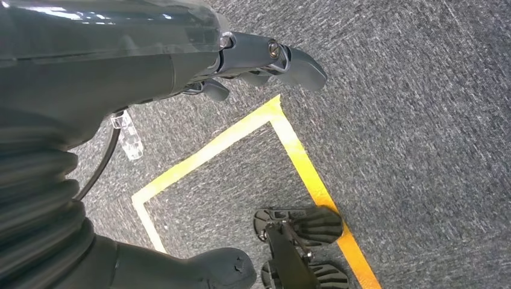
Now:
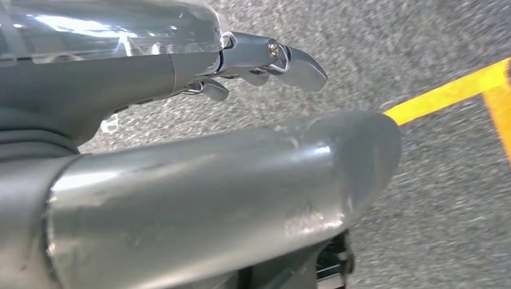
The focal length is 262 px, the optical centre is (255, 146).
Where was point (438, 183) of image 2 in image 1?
[468, 273]
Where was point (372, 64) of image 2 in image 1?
[383, 149]
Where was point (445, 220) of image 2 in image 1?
out of view
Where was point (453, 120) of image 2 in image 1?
[476, 207]
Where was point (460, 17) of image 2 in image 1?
[469, 107]
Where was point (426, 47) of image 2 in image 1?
[438, 134]
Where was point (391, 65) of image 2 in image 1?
[403, 151]
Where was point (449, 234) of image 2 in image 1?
out of view
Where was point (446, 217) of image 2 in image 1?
out of view
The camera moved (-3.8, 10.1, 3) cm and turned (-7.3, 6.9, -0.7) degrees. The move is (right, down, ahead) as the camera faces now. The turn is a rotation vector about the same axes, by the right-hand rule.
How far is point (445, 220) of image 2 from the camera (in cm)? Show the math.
Match in image 1: out of view, so can't triangulate
Depth by eye ≈ 53.0 cm
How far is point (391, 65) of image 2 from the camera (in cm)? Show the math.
Match in image 1: (403, 151)
Lens distortion: small
With the camera's turn undone = (403, 151) rotated by (7.3, -6.9, 0.7) degrees = (365, 120)
Shift in y = 120 - 65 = 55 px
Pixels from centre = 120 - 146 = -26 px
Depth = (focal length * move down - pixels from centre * move ahead) / shift = (262 * 10.1 - (-26) * 3) / 55 = (2646.2 - (-78)) / 55 = 2724.2 / 55 = 49.5 cm
